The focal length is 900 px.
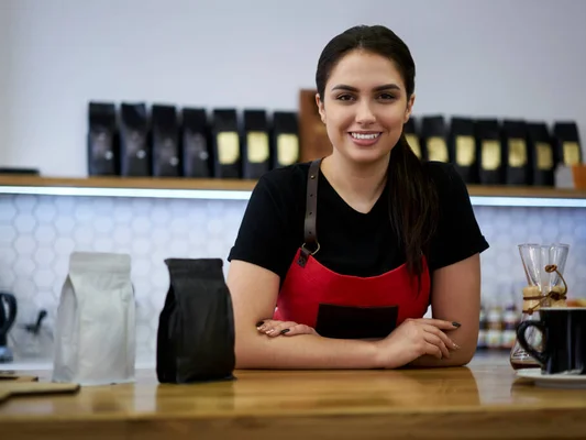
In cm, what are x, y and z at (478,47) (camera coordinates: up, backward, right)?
(68, -354, 74)

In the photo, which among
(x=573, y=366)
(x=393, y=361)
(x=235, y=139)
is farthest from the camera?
(x=235, y=139)

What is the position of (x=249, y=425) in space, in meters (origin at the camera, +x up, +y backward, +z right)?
(-0.19, -0.82, -0.04)

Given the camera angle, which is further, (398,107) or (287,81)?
(287,81)

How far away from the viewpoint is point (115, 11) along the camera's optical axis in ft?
10.8

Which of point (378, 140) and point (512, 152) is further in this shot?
point (512, 152)

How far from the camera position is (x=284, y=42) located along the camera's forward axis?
339 centimetres

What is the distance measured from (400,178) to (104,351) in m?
0.89

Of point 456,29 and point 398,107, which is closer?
point 398,107

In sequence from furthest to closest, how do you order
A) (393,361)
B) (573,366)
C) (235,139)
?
(235,139) > (393,361) > (573,366)

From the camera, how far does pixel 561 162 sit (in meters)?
3.44

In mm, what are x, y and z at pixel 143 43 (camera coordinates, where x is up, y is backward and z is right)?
(646, -3281, -547)

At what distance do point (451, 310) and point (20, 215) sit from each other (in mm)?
1958

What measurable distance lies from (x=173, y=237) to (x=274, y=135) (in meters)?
0.54

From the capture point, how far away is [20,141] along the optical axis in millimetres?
3173

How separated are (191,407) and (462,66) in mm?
2867

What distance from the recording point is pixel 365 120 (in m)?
1.70

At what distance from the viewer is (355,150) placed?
68.7 inches

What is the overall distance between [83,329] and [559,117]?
113 inches

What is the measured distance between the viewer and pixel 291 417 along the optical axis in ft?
2.70

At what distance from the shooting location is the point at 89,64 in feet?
10.6

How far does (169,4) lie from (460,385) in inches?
98.4

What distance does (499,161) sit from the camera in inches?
133
